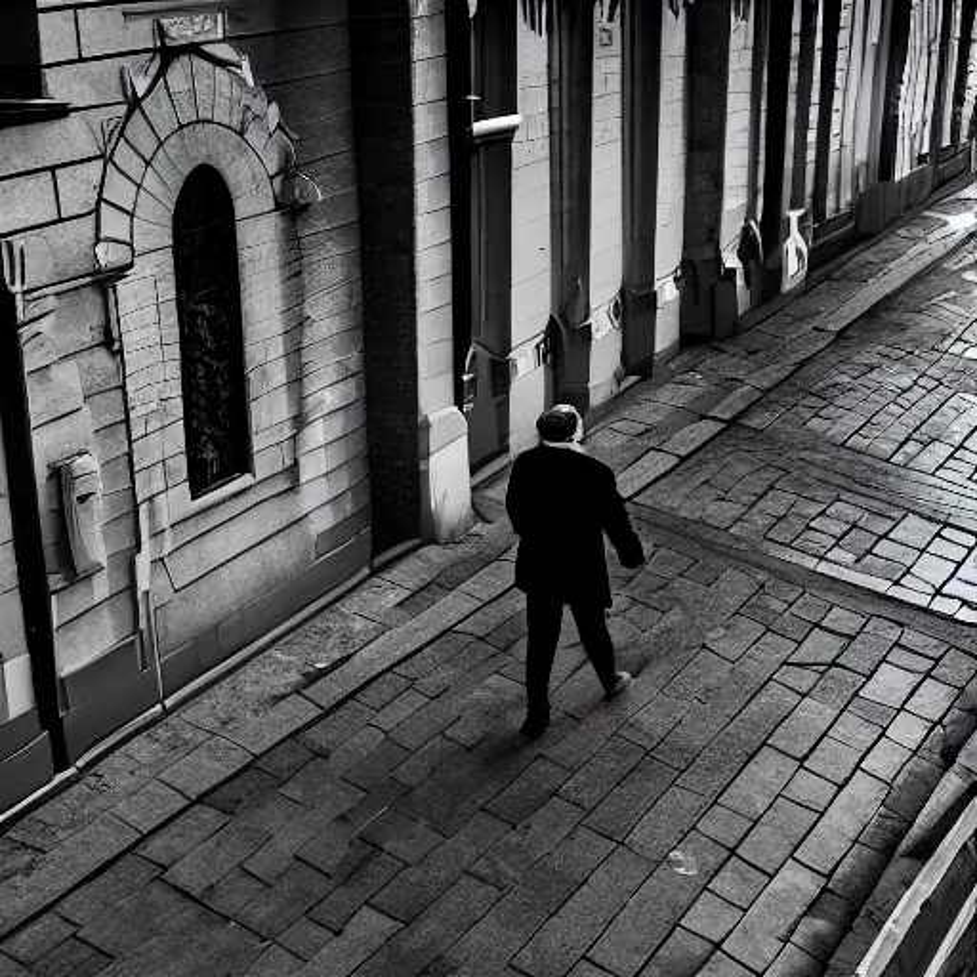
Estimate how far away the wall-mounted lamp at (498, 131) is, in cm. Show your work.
Endpoints: (467, 132), (522, 122)
True size ~ 36.0 cm
Apparent size = sqrt((522 - 467)**2 + (132 - 122)**2) = 56 px
Focal length ~ 1540 px
Distance = focal length * true size / apparent size = 1540 * 36.0 / 56 = 990.0 cm
